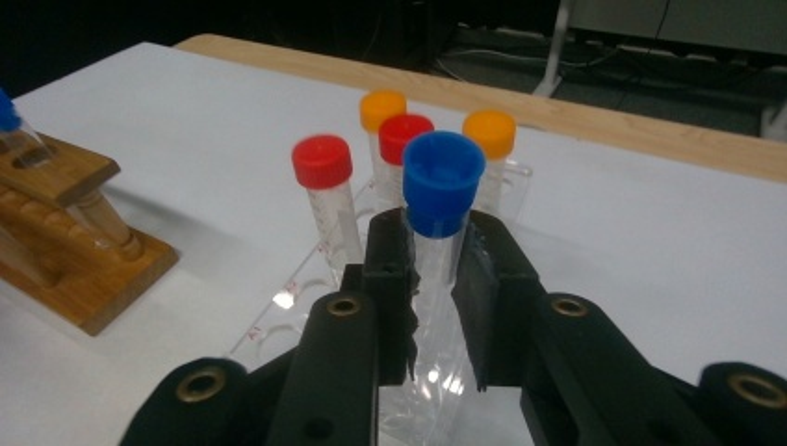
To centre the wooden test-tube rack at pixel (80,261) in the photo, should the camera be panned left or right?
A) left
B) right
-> A)
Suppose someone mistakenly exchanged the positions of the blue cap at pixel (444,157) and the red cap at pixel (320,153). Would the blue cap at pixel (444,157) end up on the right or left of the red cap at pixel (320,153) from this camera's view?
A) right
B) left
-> B)
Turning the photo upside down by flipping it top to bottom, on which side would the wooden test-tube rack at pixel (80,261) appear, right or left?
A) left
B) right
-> A)
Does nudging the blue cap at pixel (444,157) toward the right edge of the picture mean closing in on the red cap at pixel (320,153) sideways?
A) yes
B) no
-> B)
